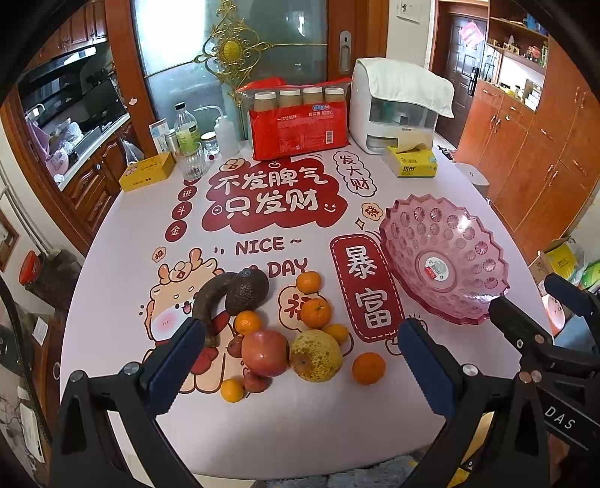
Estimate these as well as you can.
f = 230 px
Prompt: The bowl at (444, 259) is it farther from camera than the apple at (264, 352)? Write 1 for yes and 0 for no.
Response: 1

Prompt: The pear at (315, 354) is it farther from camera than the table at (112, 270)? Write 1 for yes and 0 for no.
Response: 0

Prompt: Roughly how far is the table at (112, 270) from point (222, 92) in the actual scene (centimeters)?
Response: It's about 62.0 centimeters.

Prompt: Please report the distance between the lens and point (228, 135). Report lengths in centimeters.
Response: It's 59.9 centimeters away.

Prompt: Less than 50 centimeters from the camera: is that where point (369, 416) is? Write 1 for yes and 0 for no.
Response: 1

